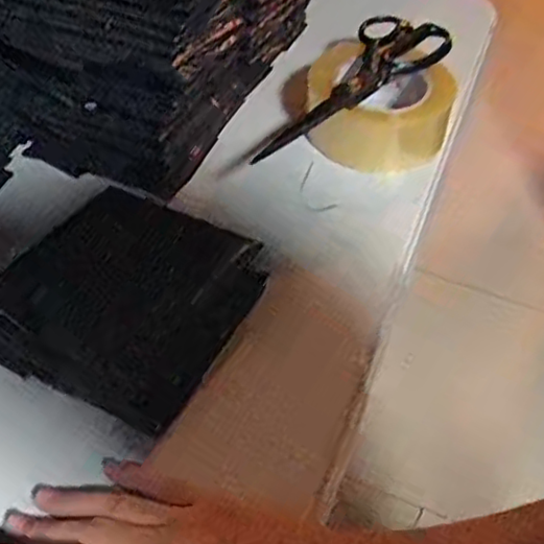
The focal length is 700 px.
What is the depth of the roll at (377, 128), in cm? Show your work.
Edges: (305, 98), (456, 98)
Physical size ~ 12.8 cm
Size in pixels = 456 - 305 = 151 px
Depth = focal length * physical size / size in pixels = 700 * 12.8 / 151 = 59.3 cm
